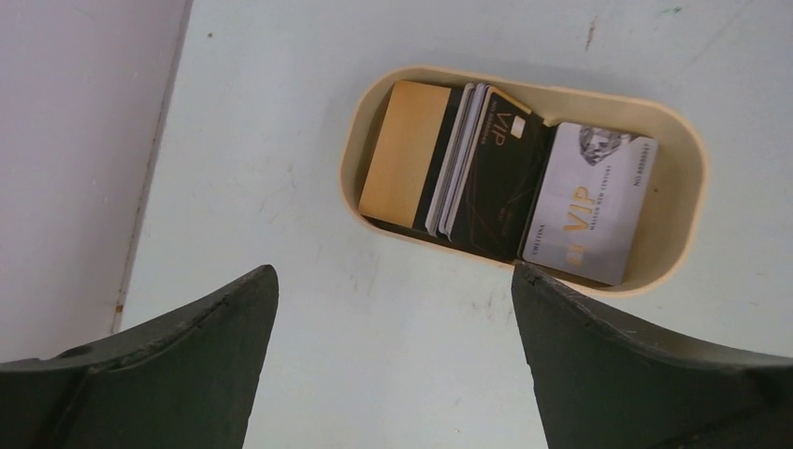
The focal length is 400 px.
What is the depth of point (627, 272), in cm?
21.9
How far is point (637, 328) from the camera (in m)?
0.086
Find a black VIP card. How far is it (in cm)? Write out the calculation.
Position in the image: (511, 147)
Endpoints: (482, 255), (521, 105)
Apparent span = sqrt((521 - 482)^2 + (255 - 105)^2) = 155 px
Real span: about 8.9 cm
Depth = focal length * real span / apparent span = 400 * 8.9 / 155 = 23.0 cm
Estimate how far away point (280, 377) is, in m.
0.284
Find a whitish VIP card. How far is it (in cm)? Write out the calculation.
Position in the image: (579, 238)
Endpoints: (570, 273), (608, 130)
Apparent span = sqrt((608 - 570)^2 + (273 - 130)^2) = 148 px
Real span: about 8.5 cm
Depth = focal length * real span / apparent span = 400 * 8.5 / 148 = 23.0 cm
